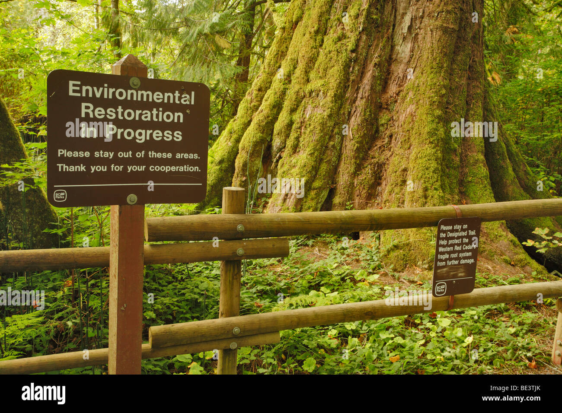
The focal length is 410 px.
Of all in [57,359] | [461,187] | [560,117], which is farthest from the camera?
[560,117]

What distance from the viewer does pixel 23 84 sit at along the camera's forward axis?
25.7 feet

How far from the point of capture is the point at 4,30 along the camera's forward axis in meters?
5.37

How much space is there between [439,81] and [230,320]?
441cm

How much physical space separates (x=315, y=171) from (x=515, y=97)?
7.54 metres

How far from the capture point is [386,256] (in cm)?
505

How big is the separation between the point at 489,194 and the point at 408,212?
2863 millimetres

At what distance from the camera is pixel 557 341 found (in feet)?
12.4

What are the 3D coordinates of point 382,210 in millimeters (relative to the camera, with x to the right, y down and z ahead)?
(801, 32, 3205)

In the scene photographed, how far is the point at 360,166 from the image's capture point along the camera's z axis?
19.5ft

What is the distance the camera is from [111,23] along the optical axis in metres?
9.48

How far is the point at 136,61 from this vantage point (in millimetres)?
2080

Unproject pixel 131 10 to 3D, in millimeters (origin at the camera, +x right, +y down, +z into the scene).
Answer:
(-4788, -6298, 13008)

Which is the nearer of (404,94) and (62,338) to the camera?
(62,338)

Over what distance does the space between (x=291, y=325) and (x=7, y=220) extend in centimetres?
347

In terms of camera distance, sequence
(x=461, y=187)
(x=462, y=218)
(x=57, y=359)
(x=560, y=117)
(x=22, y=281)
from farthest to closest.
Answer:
(x=560, y=117) → (x=461, y=187) → (x=22, y=281) → (x=462, y=218) → (x=57, y=359)

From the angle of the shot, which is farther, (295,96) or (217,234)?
(295,96)

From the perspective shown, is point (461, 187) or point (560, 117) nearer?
point (461, 187)

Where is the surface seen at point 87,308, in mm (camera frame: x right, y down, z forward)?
(-1807, 951, 3791)

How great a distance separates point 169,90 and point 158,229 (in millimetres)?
904

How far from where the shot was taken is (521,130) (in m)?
10.3

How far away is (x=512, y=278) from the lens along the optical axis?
468cm

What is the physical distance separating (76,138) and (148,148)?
0.33 m
